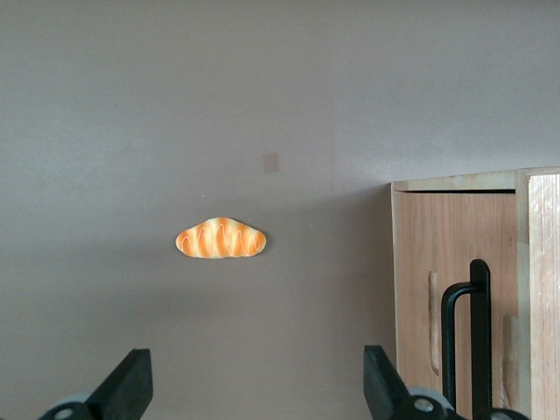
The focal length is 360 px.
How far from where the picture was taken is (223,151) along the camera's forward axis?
0.564 m

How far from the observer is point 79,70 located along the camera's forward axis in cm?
56.0

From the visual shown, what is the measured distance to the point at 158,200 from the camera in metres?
0.570

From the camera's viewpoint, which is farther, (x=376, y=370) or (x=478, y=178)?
(x=478, y=178)

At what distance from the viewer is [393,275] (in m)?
0.569

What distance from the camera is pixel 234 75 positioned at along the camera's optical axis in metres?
0.557

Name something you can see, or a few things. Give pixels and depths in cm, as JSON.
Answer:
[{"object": "top drawer", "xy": [451, 299], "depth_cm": 30.3}, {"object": "slim black bar handle", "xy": [475, 337], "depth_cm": 31.6}]

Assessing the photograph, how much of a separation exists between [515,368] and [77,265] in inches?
23.38

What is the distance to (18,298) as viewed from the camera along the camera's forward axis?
58.1 centimetres

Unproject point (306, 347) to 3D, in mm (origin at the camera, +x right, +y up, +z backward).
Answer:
(42, -224, -576)

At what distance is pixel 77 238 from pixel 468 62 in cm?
67.0

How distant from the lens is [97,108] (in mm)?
563

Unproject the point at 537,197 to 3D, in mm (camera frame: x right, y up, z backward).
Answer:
(172, 8, -238)

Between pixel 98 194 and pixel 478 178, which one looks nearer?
pixel 478 178

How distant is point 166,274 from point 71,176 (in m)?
0.215

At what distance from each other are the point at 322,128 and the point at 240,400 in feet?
1.511

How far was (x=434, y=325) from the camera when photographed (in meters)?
0.421

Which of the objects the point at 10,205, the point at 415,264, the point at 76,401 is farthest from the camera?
the point at 10,205
